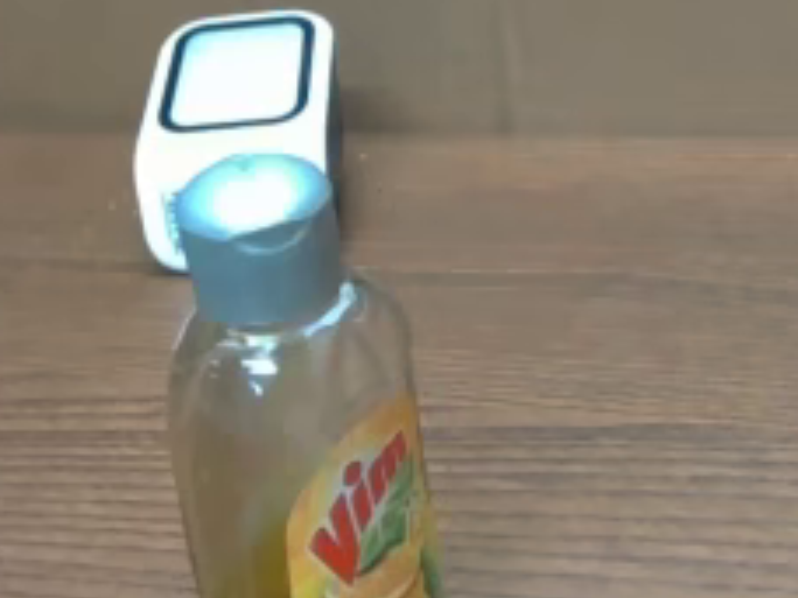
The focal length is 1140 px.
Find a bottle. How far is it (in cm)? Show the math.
Pixel: (299, 470)
Edges: (184, 511), (426, 474)
Apparent size = sqrt((426 - 184)**2 + (511 - 474)**2) = 245 px
Actual size ~ 5.2 cm
Distance = focal length * actual size / apparent size = 1140 * 5.2 / 245 = 24.2 cm
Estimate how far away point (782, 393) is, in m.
0.409
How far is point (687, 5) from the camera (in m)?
0.588
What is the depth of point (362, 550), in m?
0.237
